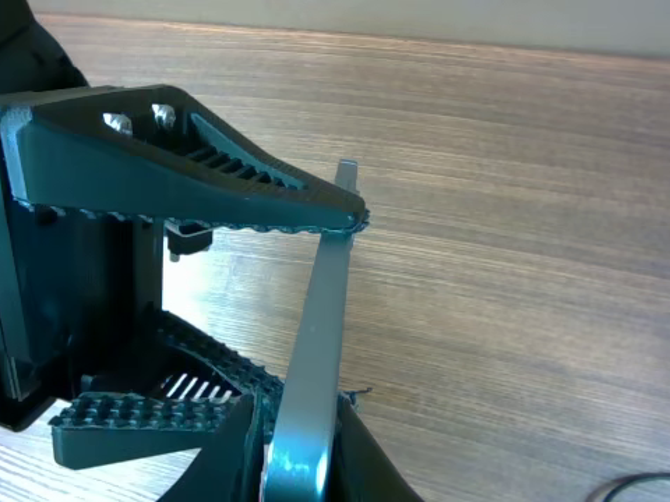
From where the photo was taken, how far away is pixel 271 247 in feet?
1.451

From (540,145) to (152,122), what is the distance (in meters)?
0.433

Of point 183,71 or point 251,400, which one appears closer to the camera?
point 251,400

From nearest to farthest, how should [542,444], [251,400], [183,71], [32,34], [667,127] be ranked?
[251,400] < [32,34] < [542,444] < [667,127] < [183,71]

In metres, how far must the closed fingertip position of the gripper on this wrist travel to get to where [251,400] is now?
0.012

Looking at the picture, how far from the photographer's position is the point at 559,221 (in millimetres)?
439

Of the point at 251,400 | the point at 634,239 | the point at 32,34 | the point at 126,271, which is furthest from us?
the point at 634,239

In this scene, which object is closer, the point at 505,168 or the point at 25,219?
the point at 25,219

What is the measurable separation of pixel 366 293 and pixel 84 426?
310 mm

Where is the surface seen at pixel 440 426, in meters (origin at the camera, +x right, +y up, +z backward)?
(0.086, -0.144, -0.381)

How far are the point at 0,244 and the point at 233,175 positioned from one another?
0.202 ft

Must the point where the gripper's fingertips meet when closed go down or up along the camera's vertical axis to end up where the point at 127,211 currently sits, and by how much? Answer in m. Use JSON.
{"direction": "up", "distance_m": 0.044}

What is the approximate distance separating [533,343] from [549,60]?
11.95 inches

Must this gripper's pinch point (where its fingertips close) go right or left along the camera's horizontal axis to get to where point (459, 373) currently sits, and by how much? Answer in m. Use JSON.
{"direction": "right", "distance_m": 0.114}

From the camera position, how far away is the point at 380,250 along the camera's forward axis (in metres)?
0.436

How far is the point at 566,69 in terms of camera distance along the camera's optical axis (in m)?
0.495

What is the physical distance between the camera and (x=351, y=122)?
487 mm

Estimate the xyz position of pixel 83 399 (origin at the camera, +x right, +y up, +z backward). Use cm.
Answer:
(-8.0, -4.7, -13.6)

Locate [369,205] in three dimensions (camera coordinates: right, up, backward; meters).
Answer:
(0.033, 0.045, -0.453)

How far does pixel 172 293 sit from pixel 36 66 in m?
0.280

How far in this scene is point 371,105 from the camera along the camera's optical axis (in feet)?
1.617

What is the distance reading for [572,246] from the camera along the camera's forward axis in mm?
430

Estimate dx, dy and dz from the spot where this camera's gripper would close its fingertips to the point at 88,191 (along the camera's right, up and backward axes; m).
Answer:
(-0.048, 0.048, -0.005)

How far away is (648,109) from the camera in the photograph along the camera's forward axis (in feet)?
1.557

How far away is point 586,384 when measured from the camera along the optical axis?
0.389 meters

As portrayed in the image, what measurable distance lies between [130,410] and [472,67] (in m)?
0.490

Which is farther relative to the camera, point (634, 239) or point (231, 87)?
point (231, 87)
